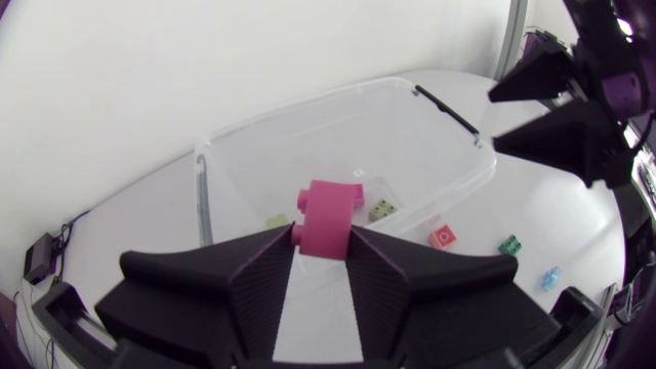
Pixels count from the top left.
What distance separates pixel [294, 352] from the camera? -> 22.5cm.
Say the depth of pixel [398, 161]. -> 35.0cm.
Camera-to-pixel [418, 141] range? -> 29.4cm.
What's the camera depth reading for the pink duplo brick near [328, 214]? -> 10.1cm.
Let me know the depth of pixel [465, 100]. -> 56.0cm.
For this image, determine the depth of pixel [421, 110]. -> 27.0cm.
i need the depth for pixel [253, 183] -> 30.7cm.
